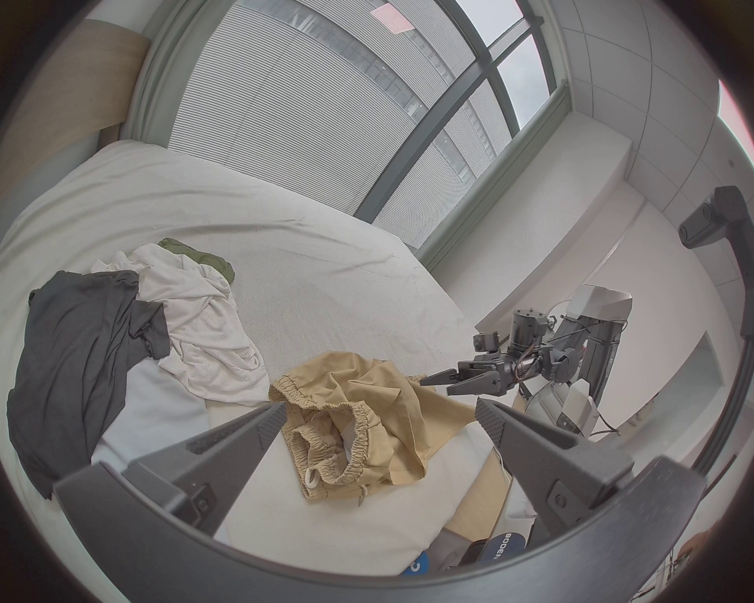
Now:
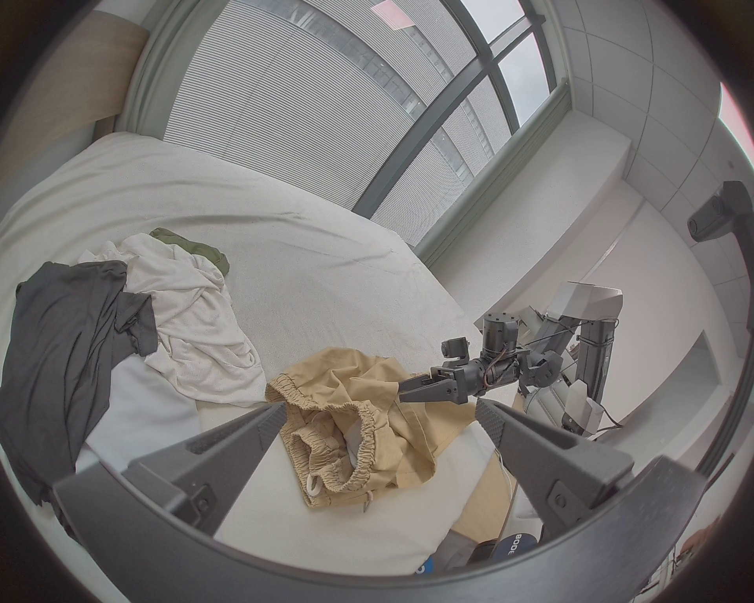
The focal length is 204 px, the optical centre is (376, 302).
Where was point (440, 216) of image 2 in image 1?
[441, 220]
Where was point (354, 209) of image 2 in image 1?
[355, 213]
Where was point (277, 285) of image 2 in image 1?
[280, 292]
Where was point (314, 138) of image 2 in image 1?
[316, 145]
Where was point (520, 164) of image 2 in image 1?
[520, 167]
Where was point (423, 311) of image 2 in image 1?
[422, 315]
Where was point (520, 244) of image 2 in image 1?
[522, 247]
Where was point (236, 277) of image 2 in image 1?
[241, 284]
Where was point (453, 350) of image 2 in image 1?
moved
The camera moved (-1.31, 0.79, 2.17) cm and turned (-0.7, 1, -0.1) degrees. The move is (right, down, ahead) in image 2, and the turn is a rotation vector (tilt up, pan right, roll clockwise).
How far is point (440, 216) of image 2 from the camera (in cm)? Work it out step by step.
Same point in image 1: (441, 220)
Lens distortion: small
Without the rotation = (441, 220) rotated by (0.7, -1, 0.1) degrees = (438, 218)
Disparity in x = 438 - 440 = -2 px, too small to triangulate
Depth by eye: about 184.9 cm
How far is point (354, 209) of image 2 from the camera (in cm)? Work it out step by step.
Same point in image 1: (355, 213)
Lens distortion: small
Without the rotation = (355, 213) rotated by (0.7, -1, 0.1) degrees = (351, 210)
Disparity in x = 351 - 354 = -3 px, too small to triangulate
Depth by eye: about 149.7 cm
